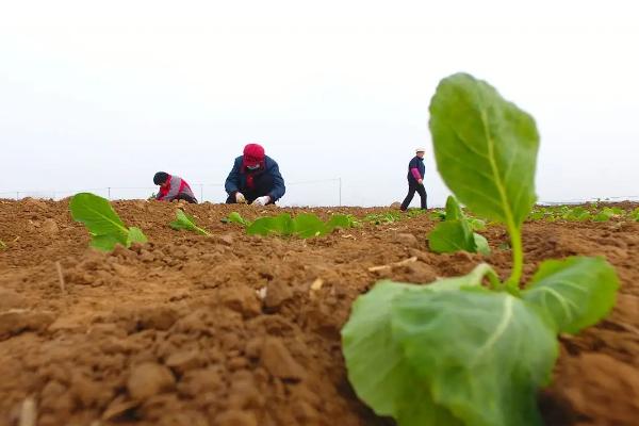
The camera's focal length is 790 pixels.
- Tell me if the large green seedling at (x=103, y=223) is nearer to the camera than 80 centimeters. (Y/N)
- N
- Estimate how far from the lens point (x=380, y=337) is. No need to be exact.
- 87 centimeters
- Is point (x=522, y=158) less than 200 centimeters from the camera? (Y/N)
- Y
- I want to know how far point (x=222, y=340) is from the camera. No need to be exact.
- 89 centimeters
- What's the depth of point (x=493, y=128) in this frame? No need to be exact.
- 90 centimeters
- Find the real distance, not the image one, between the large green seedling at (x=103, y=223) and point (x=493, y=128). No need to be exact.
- 62 centimeters
